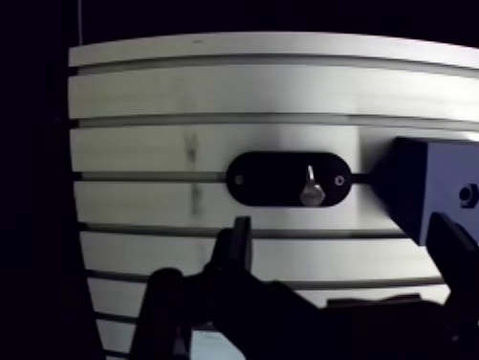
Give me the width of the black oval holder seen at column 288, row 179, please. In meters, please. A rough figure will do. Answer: 0.04 meters
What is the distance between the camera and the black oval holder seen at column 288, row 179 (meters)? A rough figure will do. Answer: 0.30 meters
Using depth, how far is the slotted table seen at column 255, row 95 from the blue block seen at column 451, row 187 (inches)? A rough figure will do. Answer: 7 inches
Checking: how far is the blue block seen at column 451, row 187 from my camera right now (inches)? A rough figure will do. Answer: 9 inches
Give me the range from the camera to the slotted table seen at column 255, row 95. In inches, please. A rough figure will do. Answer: 12 inches
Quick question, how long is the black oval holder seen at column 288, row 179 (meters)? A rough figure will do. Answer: 0.10 meters
